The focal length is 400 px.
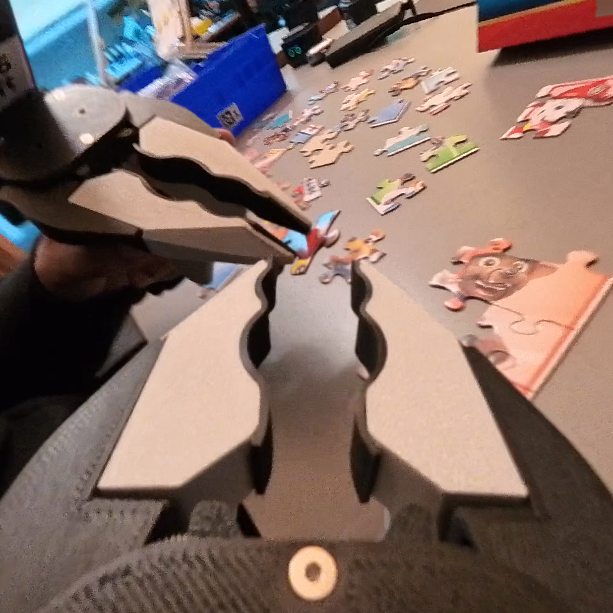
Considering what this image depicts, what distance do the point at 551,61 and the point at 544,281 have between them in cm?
25.1

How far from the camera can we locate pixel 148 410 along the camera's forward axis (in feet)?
0.254

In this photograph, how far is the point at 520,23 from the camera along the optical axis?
33.0cm

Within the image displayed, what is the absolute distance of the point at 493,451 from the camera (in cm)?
6.9

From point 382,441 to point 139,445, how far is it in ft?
0.140

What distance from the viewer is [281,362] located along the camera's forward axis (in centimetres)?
24.6

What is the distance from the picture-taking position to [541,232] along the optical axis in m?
0.210

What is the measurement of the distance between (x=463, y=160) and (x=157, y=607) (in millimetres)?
313

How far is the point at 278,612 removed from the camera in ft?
0.156

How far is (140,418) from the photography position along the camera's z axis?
7.6 centimetres

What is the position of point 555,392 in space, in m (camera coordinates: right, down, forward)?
(0.098, 0.033, 0.155)

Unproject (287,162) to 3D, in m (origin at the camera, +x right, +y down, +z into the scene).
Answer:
(-0.022, -0.171, 0.468)

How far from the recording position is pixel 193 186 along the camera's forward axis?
205 mm

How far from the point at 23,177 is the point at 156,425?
16.4 cm

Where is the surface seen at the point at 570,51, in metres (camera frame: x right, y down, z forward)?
(0.217, -0.209, 0.317)

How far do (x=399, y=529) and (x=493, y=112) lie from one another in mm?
347

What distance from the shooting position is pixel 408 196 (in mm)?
295
